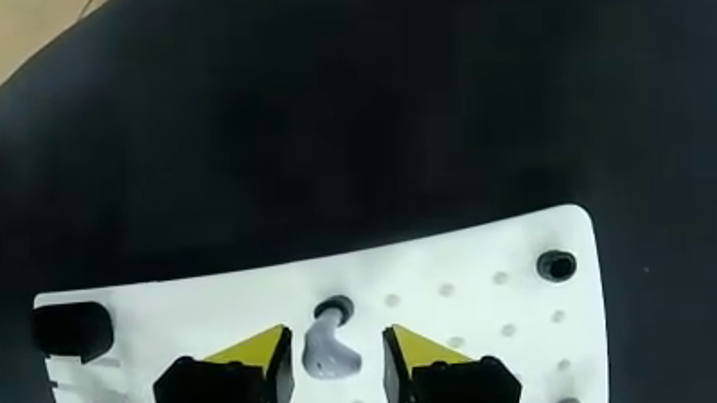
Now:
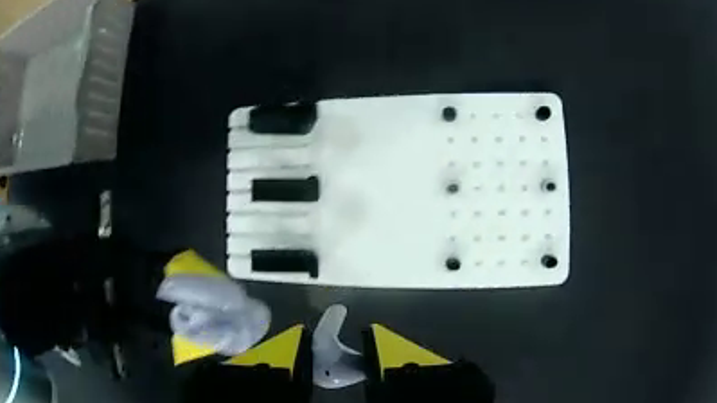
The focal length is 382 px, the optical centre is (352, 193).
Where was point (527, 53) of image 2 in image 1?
[494, 109]
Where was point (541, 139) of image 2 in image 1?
[546, 313]
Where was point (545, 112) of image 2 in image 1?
[553, 260]
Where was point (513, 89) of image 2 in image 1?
[472, 205]
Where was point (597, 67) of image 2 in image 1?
[641, 109]
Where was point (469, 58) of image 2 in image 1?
[364, 151]
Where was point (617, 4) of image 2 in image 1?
out of view
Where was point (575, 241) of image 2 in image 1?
out of view
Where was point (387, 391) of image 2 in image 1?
on the gripper
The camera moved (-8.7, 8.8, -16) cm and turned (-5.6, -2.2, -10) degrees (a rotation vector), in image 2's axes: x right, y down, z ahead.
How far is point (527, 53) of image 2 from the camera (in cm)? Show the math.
In image 1: (494, 109)
Lens distortion: too large to triangulate
Depth by eye ≈ 29.2 cm
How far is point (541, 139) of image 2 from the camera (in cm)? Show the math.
In image 1: (546, 313)
Lens distortion: too large to triangulate
Depth by eye ≈ 28.2 cm
